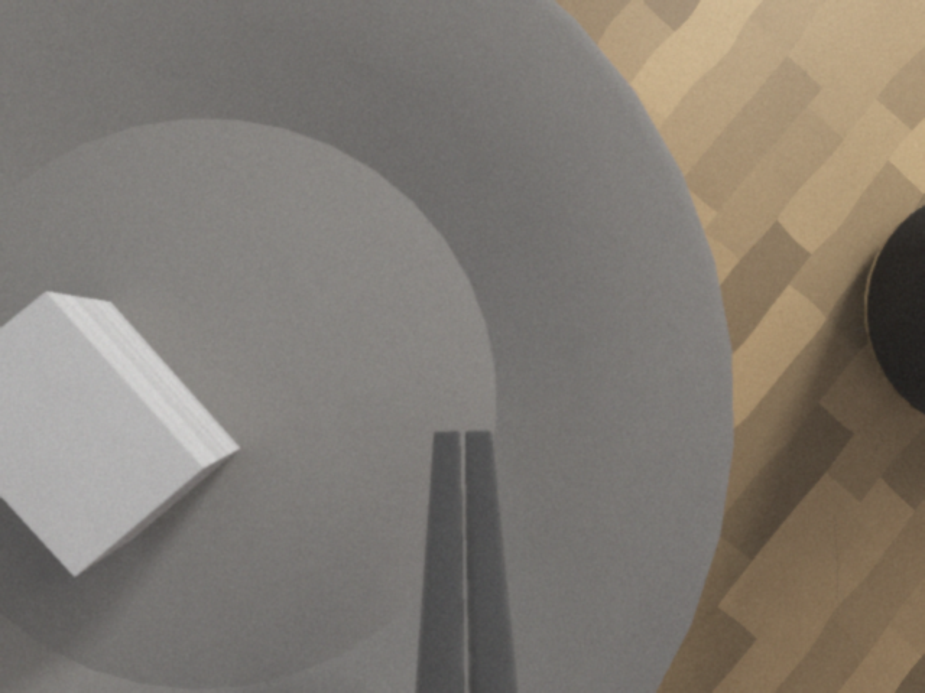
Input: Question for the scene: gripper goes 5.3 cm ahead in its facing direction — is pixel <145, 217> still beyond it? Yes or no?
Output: No.
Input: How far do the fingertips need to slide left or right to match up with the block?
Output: Left 6.1 cm.
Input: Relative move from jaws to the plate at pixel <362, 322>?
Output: Left 2.1 cm, up 1.6 cm and forward 3.6 cm.
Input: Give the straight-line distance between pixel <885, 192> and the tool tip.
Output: 11.9 cm.
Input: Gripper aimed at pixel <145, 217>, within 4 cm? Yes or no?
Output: No.
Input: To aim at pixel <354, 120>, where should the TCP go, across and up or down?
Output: Left 2.2 cm and up 5.4 cm.
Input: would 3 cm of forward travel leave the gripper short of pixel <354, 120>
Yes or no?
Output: Yes.
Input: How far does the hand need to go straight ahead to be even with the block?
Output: 0.6 cm.
